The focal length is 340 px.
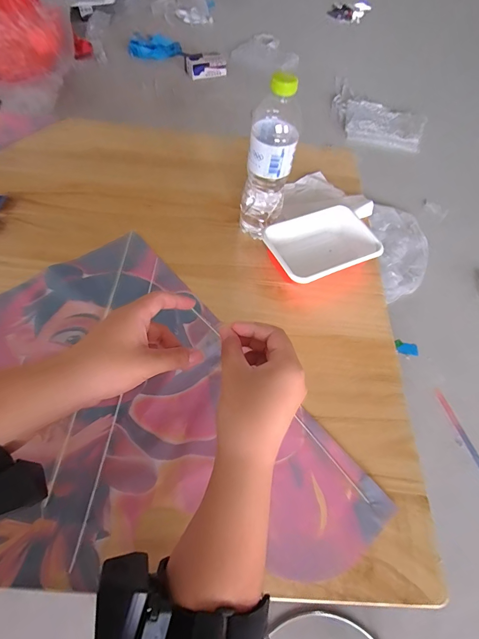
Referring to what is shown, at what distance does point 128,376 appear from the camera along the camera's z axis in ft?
0.971

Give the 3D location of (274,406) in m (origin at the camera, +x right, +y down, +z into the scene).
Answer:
(0.028, 0.070, 0.273)

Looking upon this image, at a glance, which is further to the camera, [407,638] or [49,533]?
[407,638]

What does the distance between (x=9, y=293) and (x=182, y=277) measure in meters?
0.232

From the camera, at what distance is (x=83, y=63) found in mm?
1909

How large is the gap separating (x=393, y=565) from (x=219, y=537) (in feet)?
0.775

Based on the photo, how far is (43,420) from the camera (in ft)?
0.854

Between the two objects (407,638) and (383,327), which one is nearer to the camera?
(383,327)

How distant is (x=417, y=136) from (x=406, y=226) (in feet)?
2.155

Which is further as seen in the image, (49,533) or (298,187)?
(298,187)

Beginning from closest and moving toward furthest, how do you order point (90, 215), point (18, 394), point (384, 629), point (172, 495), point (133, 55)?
point (18, 394) → point (172, 495) → point (90, 215) → point (384, 629) → point (133, 55)

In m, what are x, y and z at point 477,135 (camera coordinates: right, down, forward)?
(1.282, -0.986, 1.879)

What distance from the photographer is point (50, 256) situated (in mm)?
510

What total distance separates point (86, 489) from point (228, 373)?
0.670 ft

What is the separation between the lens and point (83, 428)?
0.384m

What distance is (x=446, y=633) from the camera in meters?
0.686

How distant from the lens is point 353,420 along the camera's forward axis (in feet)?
1.395

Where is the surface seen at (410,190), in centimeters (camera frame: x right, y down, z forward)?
(77.1, -58.1, 156.6)

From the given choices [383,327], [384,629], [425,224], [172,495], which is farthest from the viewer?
[425,224]

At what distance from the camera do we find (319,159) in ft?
2.261

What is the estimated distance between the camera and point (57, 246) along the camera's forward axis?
0.517 meters

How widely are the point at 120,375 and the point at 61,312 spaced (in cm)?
21.4

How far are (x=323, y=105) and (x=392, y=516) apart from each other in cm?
193.5
